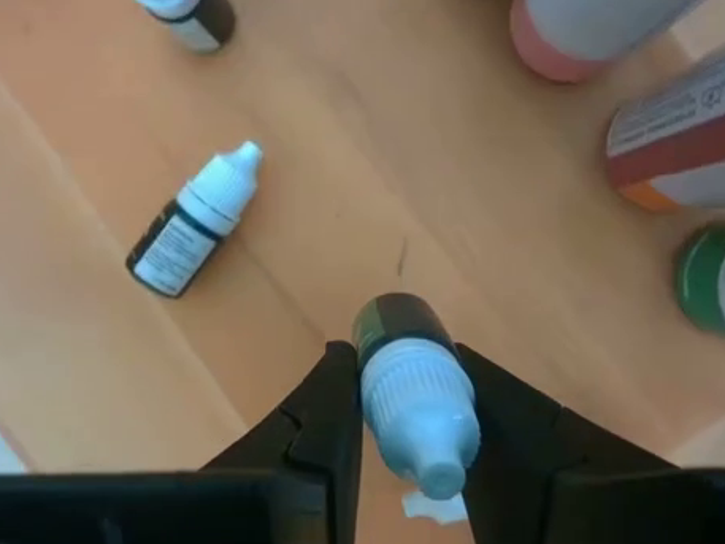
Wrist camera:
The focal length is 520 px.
Is the small dark bottle @ (398, 327) further away from the camera than the tiny bottle @ (191, 219)?
[A] No
[B] Yes
Answer: [A]
Estimate depth: the white cap @ (419, 405).
[A] 36.1 centimetres
[B] 21.6 centimetres
[C] 7.7 centimetres
[D] 12.9 centimetres
Answer: [C]
depth from camera for point (384, 145)
[A] 15.3 centimetres
[B] 9.1 centimetres
Answer: [A]
